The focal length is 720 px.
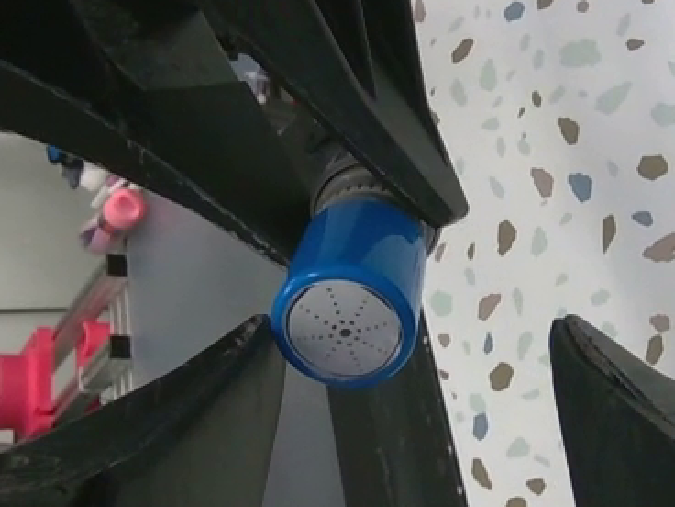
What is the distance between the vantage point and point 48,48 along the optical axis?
0.459ft

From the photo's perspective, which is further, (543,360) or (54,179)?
(54,179)

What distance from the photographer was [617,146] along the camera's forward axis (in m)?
0.342

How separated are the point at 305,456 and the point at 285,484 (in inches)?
1.46

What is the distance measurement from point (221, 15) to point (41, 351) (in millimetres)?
1133

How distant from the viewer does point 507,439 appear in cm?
38.4

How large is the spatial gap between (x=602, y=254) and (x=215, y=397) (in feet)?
0.922

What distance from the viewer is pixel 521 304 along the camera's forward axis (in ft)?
1.264

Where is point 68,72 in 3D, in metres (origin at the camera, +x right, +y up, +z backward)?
(-0.050, 0.034, -0.141)

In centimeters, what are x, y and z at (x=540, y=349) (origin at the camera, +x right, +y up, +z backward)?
(10.6, -5.1, -37.0)

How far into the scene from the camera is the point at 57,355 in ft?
3.797

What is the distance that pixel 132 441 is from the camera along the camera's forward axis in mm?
85

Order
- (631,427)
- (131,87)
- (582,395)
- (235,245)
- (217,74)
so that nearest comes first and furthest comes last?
(631,427) → (582,395) → (131,87) → (217,74) → (235,245)

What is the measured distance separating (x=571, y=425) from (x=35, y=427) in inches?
44.18

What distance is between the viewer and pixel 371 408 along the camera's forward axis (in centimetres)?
48.2

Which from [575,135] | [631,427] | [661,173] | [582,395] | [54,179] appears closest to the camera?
[631,427]

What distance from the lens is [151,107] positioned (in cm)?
15.5

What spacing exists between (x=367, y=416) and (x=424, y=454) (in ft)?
0.196

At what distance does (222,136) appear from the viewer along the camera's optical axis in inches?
6.69

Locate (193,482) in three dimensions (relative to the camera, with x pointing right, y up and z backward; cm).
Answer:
(-1.8, -2.9, -9.4)

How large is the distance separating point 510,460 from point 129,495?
0.337 metres

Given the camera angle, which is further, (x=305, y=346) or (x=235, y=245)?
(x=235, y=245)

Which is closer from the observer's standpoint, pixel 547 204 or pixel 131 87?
pixel 131 87
